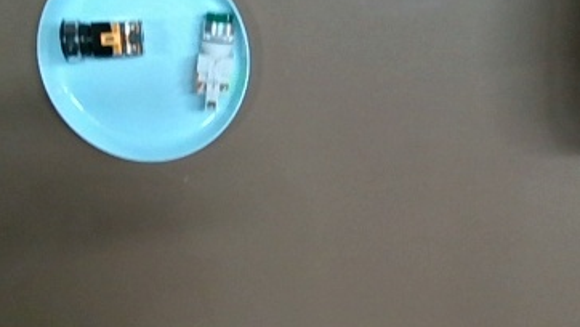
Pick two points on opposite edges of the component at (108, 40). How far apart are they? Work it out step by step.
Actual span ≈ 6.8 cm
Opposite edges: (60, 40), (141, 40)
Apparent span = 141 − 60 = 81 px
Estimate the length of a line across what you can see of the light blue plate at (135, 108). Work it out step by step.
Actual span ≈ 18.5 cm
Opposite edges: (37, 53), (249, 53)
Apparent span = 249 − 37 = 212 px
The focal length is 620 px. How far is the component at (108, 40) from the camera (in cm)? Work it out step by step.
Depth = focal length × actual span / apparent span = 620 × 6.8 / 81 = 52.0 cm
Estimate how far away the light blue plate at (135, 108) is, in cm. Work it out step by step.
Depth = focal length × actual span / apparent span = 620 × 18.5 / 212 = 54.1 cm
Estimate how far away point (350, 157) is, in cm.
59.0
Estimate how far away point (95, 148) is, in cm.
58.8
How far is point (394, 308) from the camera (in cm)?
65.6
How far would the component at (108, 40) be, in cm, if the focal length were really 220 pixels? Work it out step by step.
Depth = focal length × actual span / apparent span = 220 × 6.8 / 81 = 18.5 cm
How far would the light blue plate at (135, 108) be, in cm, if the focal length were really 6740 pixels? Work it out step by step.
Depth = focal length × actual span / apparent span = 6740 × 18.5 / 212 = 588.2 cm
